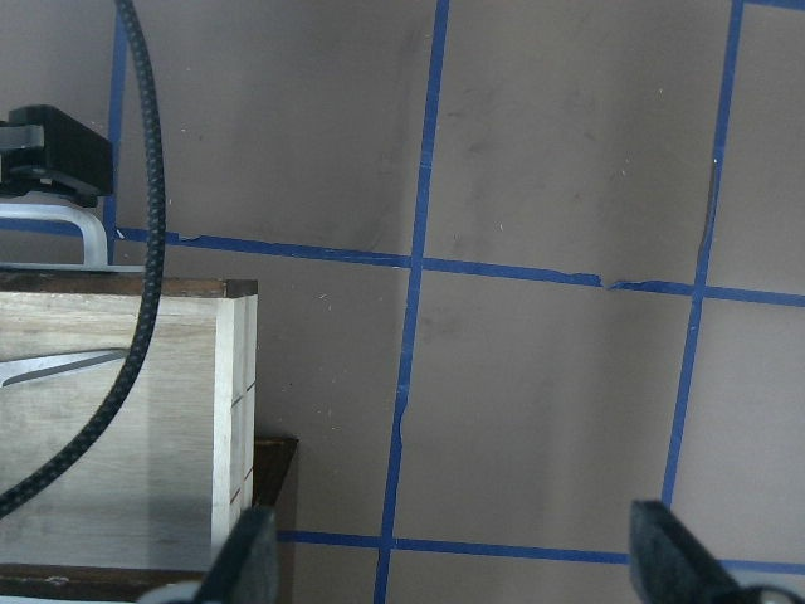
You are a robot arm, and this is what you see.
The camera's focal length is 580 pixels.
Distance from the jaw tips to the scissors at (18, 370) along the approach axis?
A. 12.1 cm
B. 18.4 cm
B. 18.4 cm
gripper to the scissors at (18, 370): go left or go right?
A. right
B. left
B. left
